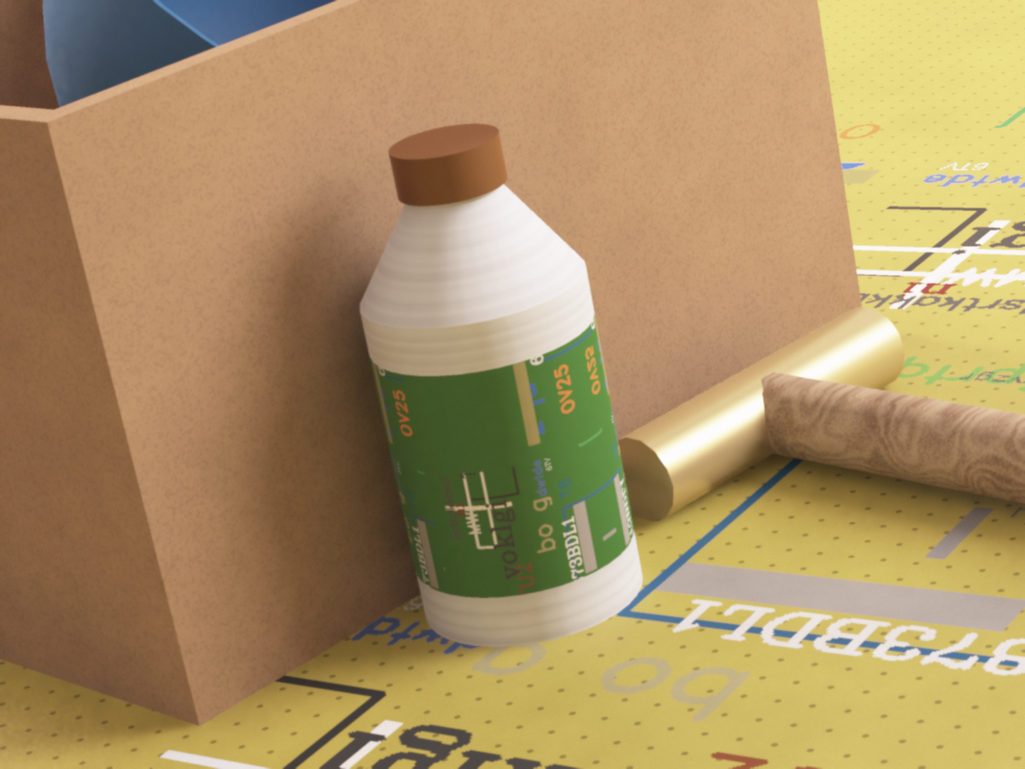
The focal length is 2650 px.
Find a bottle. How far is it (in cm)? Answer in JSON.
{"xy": [495, 404], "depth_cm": 69.7}
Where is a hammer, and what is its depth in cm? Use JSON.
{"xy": [823, 424], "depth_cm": 78.0}
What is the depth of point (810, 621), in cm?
70.3
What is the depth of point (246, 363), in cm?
70.8
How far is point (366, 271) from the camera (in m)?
0.735
